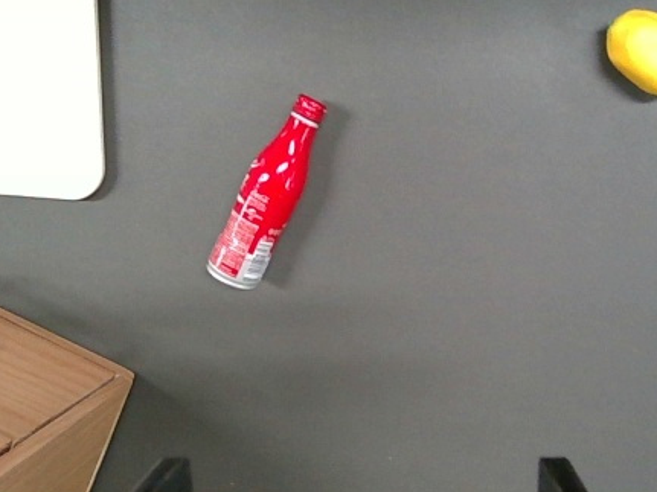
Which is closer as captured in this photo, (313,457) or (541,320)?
(541,320)

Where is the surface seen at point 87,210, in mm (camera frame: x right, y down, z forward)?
(-241, -35, 624)

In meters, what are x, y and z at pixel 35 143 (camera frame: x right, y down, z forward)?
(-0.288, -0.101, 0.619)

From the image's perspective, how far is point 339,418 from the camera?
24.15 inches

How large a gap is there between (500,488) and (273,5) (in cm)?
53.1

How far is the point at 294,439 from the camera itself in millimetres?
627

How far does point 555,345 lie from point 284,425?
0.295 m

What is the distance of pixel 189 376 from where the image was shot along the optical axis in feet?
2.088

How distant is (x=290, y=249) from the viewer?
59.0 cm

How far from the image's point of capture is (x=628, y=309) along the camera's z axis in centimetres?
53.8

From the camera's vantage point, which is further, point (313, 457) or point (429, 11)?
point (313, 457)

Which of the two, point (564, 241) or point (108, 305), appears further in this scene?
point (108, 305)

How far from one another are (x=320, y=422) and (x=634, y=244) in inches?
14.31

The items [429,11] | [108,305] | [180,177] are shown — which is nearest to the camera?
[429,11]

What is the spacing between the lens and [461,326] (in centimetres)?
57.2

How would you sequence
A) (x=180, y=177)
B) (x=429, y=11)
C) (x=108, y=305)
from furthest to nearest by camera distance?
1. (x=108, y=305)
2. (x=180, y=177)
3. (x=429, y=11)

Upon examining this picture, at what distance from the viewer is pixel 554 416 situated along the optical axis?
57.0 cm

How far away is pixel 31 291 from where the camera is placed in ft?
2.140

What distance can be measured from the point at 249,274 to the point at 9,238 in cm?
27.3

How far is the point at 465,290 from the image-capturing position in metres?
0.564

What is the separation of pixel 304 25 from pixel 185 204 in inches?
8.18

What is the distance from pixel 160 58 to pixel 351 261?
0.263m

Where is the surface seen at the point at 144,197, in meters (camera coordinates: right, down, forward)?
(-0.181, -0.048, 0.610)
